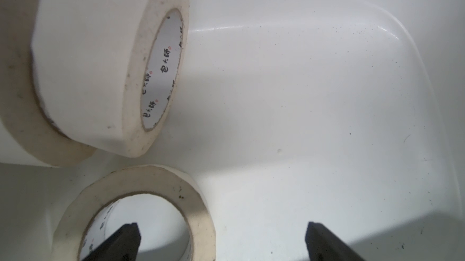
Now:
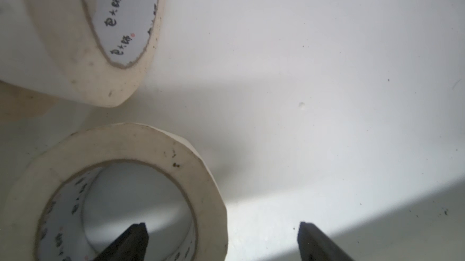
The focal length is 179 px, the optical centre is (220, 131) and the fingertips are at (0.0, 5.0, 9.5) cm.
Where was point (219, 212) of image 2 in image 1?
[211, 234]
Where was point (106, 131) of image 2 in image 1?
[135, 171]
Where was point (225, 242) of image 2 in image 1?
[214, 258]
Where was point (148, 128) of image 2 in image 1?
[164, 170]
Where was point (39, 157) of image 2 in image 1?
[89, 187]
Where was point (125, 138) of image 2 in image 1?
[147, 176]
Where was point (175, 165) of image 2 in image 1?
[180, 197]
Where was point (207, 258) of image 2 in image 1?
out of view
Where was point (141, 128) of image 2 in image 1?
[159, 170]
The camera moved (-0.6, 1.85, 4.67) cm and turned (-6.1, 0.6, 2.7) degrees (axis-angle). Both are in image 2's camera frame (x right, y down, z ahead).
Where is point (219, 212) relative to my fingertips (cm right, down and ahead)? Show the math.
Match in image 1: (211, 234)
Lens distortion: small
Without the rotation = (211, 234) rotated by (6.1, -0.6, -2.7) degrees = (214, 210)
Disparity in x = 214 - 219 = -5 px, too small to triangulate
Depth ≈ 9.3 cm
Right of the camera ≈ 0.0 cm
Down from the camera ≈ 4.0 cm
Offset = (right, down, depth) - fingertips = (0.0, 4.0, 9.3) - (0.0, 5.0, 9.5) = (0.0, -1.0, -0.2) cm
If I closed now, would that point be between the fingertips? maybe
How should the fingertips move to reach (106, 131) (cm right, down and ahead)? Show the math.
Match in image 1: (135, 171)
Lens distortion: small
Without the rotation = (135, 171) rotated by (6.1, -0.6, -2.7) degrees = (136, 155)
Disparity in x = 136 - 106 = 30 px
Pixels from centre = 136 - 220 = -84 px
Depth = (focal length * move right - pixels from centre * move ahead) / disparity = (179 * (-0.6) - (-84) * 4.67) / 30 = (-107.4 - (-392.28)) / 30 = 284.88 / 30 = 9.5 cm
Right of the camera = (x - centre x) * depth / focal length = (106 - 220) * 9.5 / 179 = -6.1 cm
Down from the camera = (y - centre y) * depth / focal length = (131 - 131) * 9.5 / 179 = 0.0 cm
Offset = (right, down, depth) - fingertips = (-6.1, 0.0, 9.5) - (0.0, 5.0, 9.5) = (-6.1, -5.0, 0.0) cm
If I closed now, would that point be between the fingertips? no
